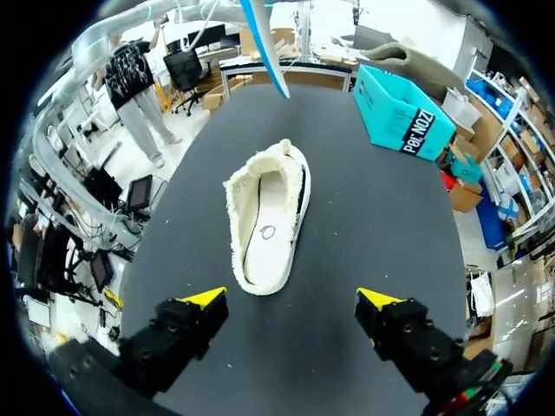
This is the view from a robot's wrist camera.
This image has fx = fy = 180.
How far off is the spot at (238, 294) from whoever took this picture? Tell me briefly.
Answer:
The spot at (238, 294) is at a depth of 24.5 cm.
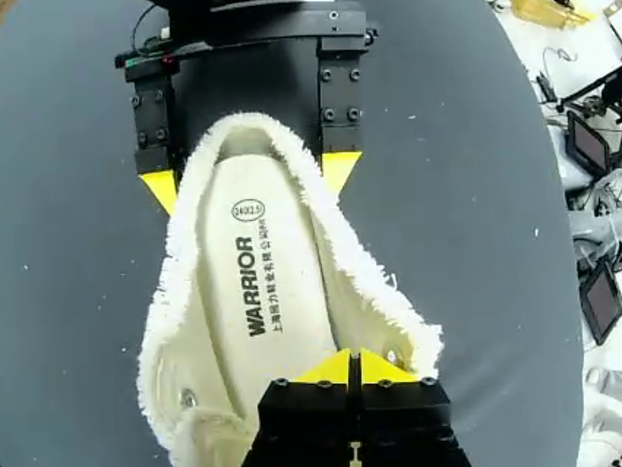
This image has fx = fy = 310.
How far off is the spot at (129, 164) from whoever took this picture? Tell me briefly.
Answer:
The spot at (129, 164) is at a depth of 17.8 cm.
